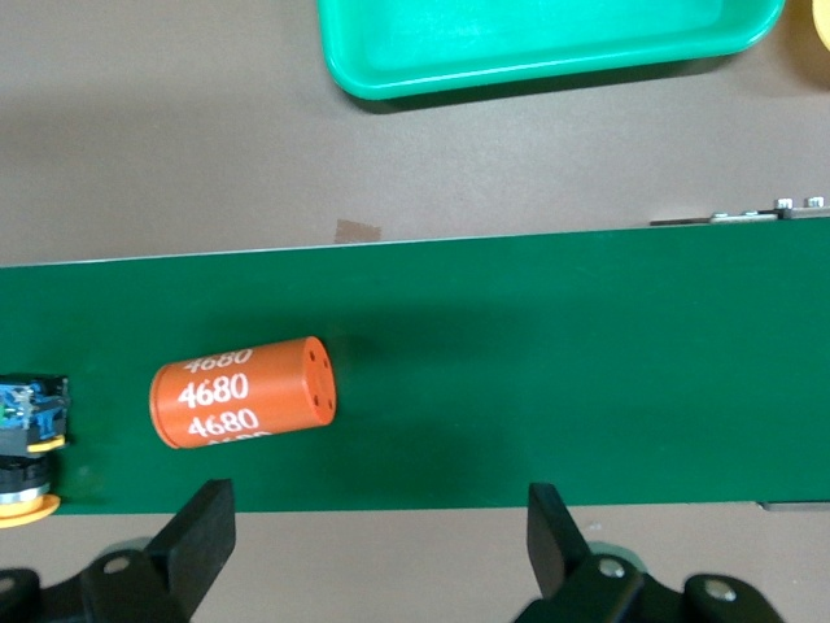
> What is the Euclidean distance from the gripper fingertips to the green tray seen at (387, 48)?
roughly 26.2cm
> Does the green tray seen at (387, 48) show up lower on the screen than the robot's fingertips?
no
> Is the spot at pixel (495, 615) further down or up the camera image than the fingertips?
down
